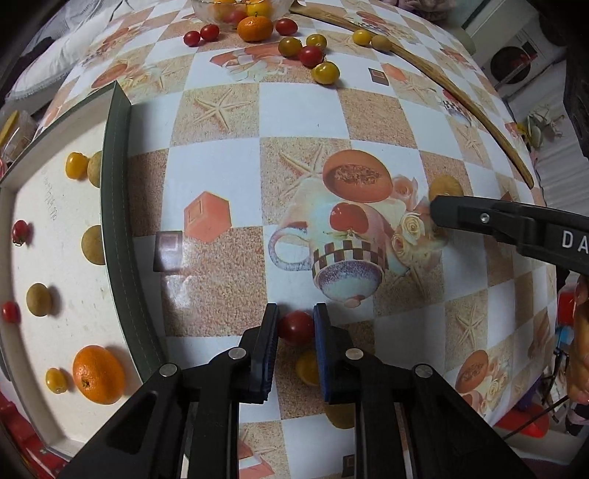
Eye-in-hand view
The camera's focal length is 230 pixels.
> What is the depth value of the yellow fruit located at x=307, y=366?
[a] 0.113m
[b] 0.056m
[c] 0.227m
a
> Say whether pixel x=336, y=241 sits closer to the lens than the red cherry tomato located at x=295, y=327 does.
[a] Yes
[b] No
b
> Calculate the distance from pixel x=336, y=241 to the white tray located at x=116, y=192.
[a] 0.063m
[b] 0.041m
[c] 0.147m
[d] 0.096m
c
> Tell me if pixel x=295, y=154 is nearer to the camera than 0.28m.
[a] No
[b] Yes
b
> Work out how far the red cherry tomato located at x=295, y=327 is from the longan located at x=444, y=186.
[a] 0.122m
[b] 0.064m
a
